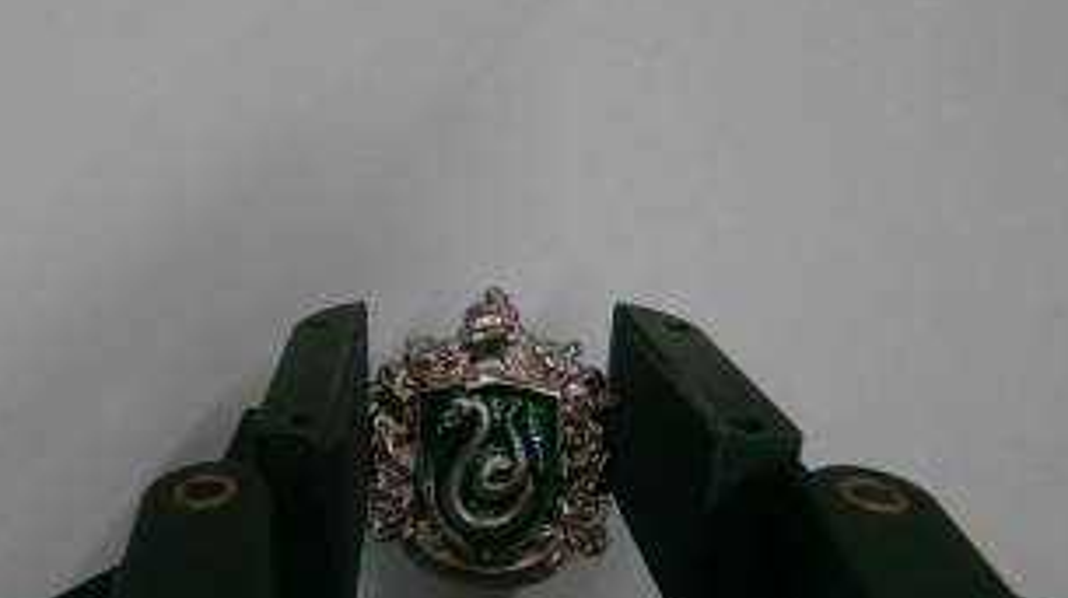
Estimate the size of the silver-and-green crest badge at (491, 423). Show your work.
Real size ≈ 3.6 cm
Edges: (491, 292), (491, 585)
Size in the image = 585 - 292 = 293 px
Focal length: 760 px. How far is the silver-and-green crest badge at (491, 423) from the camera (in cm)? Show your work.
Depth = focal length · real size / size in the image = 760 · 3.6 / 293 = 9.3 cm
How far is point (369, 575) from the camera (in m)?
0.122
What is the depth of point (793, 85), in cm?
16.2
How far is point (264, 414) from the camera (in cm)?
7.6
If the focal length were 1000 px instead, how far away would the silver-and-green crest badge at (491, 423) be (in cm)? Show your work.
Depth = focal length · real size / size in the image = 1000 · 3.6 / 293 = 12.3 cm
